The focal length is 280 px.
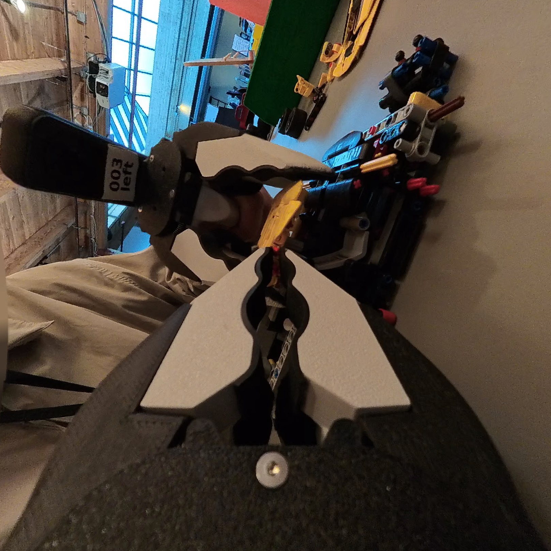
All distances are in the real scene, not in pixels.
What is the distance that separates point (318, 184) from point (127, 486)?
159 millimetres

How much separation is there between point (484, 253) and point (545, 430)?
63mm

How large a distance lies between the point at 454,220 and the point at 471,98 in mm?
66

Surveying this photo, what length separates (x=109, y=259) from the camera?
50.5 centimetres

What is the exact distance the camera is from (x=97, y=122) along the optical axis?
4715 millimetres

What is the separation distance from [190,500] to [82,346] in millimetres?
424

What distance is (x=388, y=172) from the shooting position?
0.138 meters

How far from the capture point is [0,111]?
339.4 cm

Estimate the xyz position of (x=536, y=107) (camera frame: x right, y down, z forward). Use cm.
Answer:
(10.1, -6.5, 10.7)

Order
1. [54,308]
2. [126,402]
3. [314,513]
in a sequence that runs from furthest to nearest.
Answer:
[54,308], [126,402], [314,513]

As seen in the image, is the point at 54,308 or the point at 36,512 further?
the point at 54,308

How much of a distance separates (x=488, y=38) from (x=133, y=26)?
279.71 inches

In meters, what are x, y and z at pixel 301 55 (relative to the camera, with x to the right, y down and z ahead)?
(0.046, -0.395, 0.501)

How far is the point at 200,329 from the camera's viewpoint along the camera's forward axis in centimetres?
8.5

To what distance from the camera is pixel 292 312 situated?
0.109 metres

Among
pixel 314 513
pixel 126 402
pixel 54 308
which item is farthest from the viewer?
pixel 54 308

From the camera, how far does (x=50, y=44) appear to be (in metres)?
3.811

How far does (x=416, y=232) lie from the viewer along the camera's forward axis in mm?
145

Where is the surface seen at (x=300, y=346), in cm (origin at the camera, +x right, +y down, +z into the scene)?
(0.7, 2.0, 7.9)

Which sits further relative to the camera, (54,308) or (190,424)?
(54,308)

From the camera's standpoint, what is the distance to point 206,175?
18.8cm

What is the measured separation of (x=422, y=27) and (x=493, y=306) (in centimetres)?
21.8
